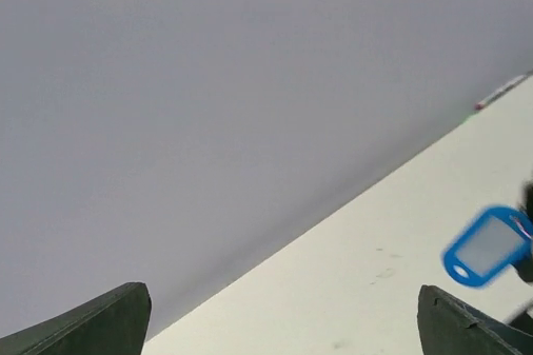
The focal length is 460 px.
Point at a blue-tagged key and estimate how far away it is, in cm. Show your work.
Pixel: (491, 245)
Edge pixels: (468, 226), (508, 266)
Size in pixels = sqrt((508 - 468)^2 + (266 - 226)^2) = 57 px
True size: about 2.1 cm
Distance from the camera = focal length * true size / size in pixels = 460 * 2.1 / 57 = 16.9 cm
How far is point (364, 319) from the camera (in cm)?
55.5
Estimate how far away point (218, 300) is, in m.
0.731
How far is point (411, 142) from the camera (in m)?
0.856
